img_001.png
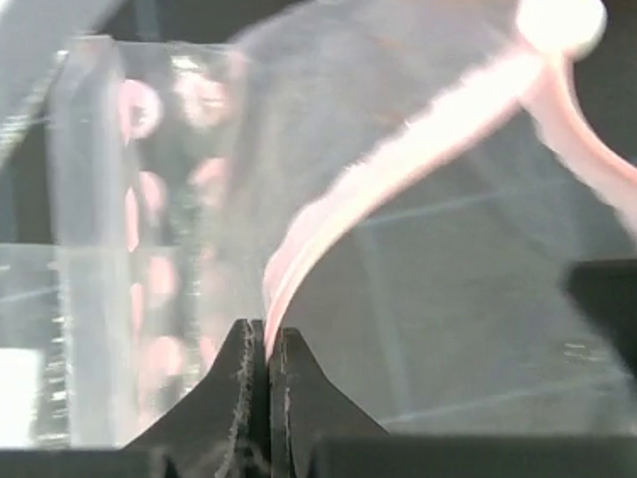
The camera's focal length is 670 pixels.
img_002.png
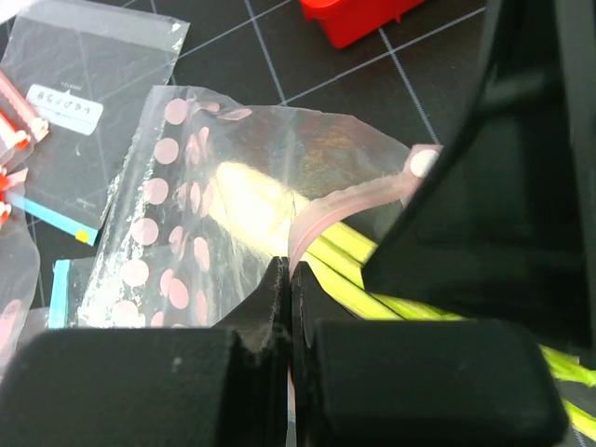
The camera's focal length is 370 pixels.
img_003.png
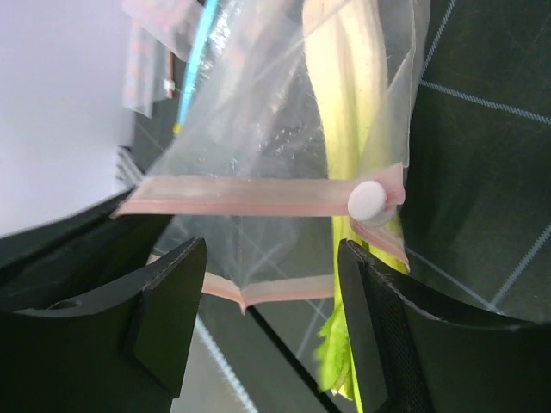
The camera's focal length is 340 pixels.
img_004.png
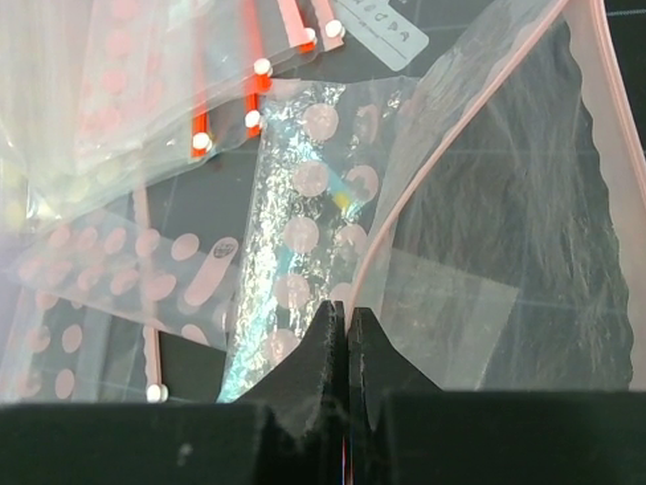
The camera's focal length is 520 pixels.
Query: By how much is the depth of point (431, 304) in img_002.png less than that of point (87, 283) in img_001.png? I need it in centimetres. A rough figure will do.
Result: 25 cm
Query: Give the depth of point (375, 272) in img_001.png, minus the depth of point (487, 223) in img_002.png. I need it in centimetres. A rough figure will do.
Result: 27 cm
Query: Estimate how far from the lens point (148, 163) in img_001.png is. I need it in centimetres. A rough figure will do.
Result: 39 cm
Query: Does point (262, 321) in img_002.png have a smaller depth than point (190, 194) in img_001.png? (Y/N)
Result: Y
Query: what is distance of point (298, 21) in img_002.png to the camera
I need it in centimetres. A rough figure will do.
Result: 36 cm
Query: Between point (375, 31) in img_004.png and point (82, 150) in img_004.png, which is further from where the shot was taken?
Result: point (82, 150) in img_004.png
